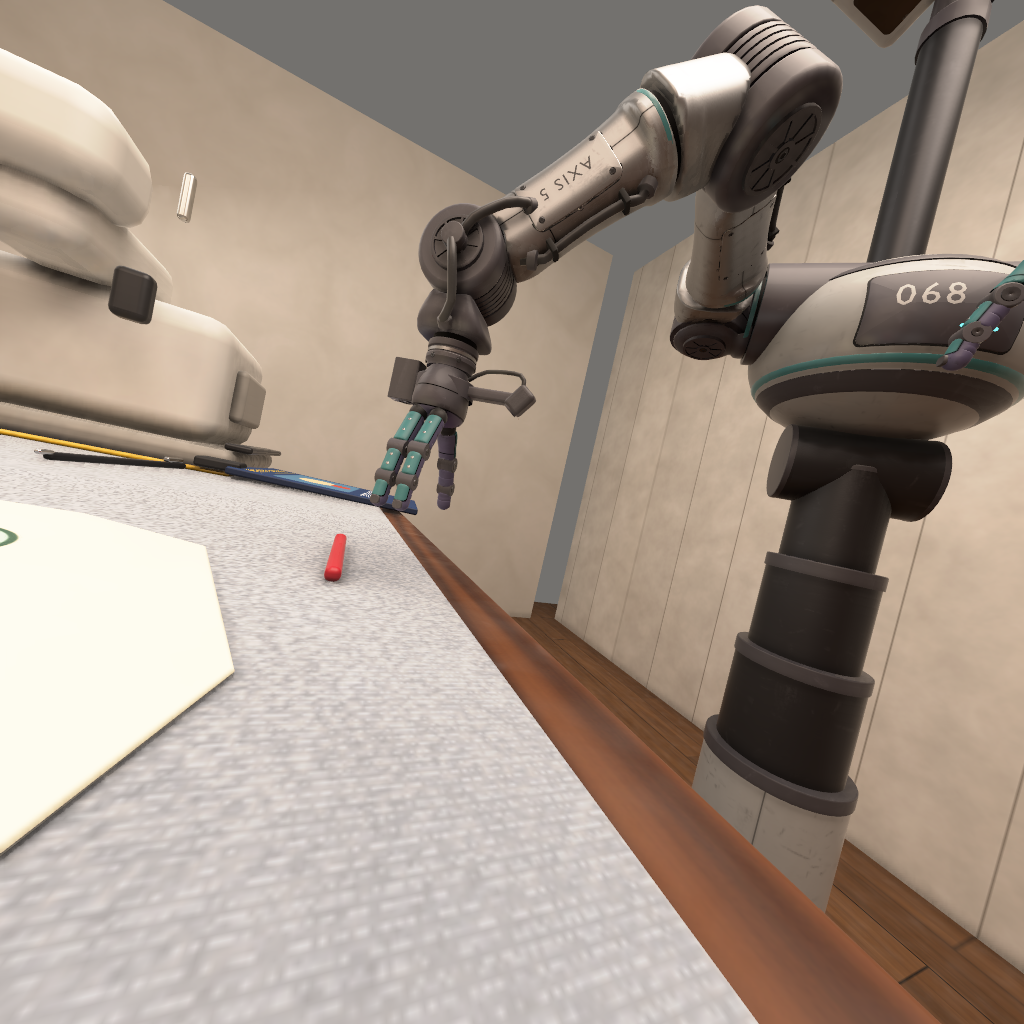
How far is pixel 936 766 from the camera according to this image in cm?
111.7

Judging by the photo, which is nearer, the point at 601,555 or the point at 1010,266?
the point at 1010,266

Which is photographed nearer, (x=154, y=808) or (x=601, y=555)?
(x=154, y=808)

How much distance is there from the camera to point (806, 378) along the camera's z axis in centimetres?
41.9

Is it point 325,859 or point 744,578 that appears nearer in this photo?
point 325,859

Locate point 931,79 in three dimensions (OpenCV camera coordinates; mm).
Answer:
(478, -493, 450)

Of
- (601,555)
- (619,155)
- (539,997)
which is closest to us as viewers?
(539,997)

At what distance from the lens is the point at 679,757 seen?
151.4 cm

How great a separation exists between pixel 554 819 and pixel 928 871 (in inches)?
69.78

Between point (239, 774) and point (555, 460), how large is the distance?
2.771m

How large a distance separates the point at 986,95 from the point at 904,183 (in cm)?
169.6

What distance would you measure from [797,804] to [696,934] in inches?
17.93

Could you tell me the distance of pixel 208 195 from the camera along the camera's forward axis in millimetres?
1899

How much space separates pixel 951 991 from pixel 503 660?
4.916 ft

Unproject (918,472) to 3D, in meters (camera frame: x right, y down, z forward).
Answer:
(0.417, -0.041, 0.405)

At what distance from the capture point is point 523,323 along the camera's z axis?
101.95 inches

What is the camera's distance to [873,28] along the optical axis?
1.729 feet

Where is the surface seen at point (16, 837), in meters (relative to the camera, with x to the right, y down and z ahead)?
(-0.084, 0.055, 0.067)

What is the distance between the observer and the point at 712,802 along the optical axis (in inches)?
18.05

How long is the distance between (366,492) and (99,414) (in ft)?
1.613

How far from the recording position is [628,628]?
2294 mm

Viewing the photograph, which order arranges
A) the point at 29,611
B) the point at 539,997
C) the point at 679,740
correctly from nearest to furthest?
1. the point at 539,997
2. the point at 29,611
3. the point at 679,740

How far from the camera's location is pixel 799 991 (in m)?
0.079
